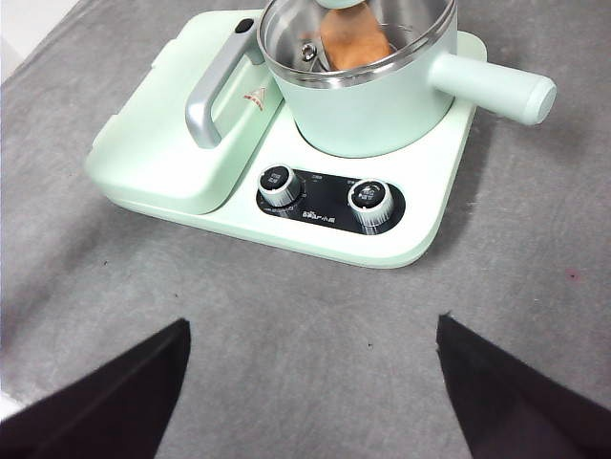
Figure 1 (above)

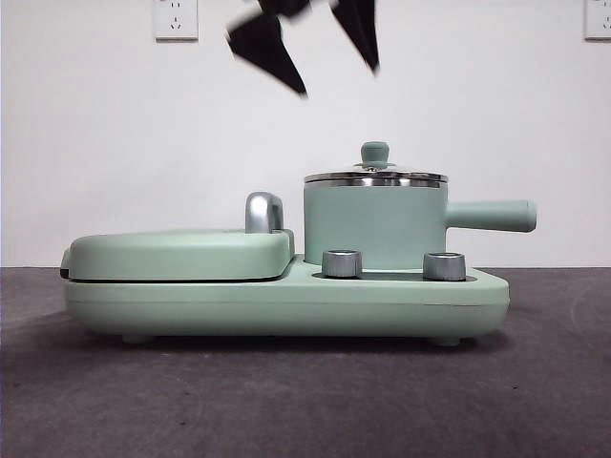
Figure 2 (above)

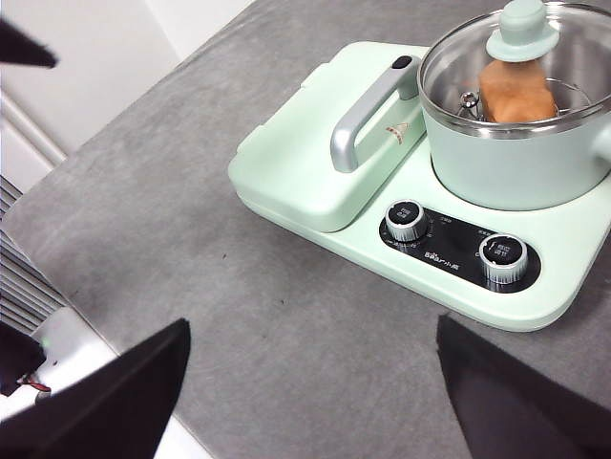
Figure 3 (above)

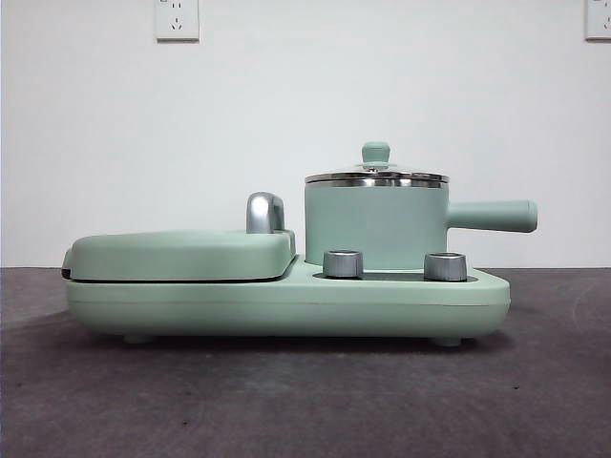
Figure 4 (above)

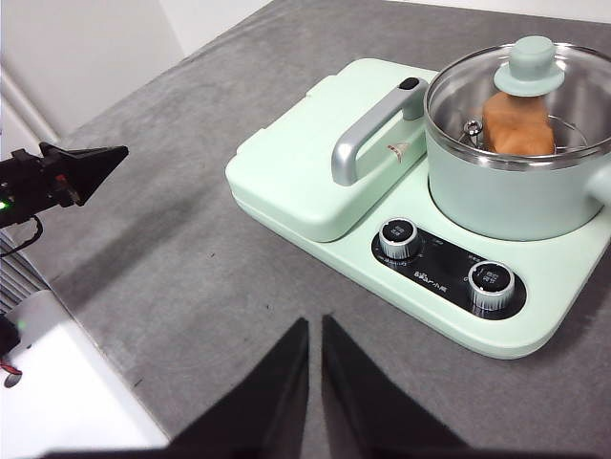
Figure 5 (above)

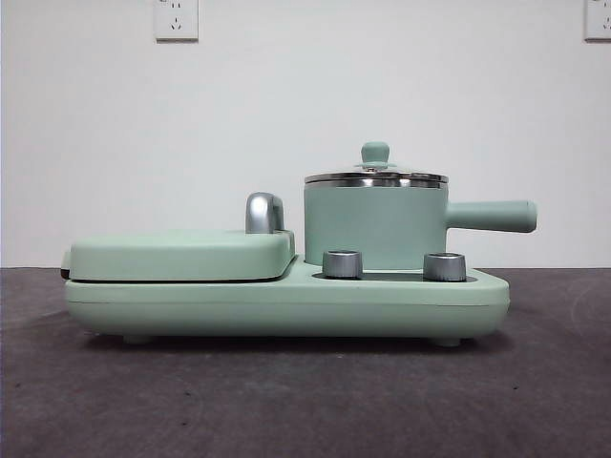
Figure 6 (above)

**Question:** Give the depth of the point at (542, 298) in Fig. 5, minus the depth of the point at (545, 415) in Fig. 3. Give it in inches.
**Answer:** 9.9 in.

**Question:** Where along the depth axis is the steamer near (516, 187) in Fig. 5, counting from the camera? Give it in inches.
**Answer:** 12.6 in.

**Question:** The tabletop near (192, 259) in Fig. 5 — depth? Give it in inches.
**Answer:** 20.4 in.

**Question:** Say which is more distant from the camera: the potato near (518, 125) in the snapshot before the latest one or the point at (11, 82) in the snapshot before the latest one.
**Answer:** The point at (11, 82) in the snapshot before the latest one.

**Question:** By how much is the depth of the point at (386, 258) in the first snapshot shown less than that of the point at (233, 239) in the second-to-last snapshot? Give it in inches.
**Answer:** 7.9 in.

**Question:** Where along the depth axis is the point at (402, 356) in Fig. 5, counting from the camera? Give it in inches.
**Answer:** 14.9 in.

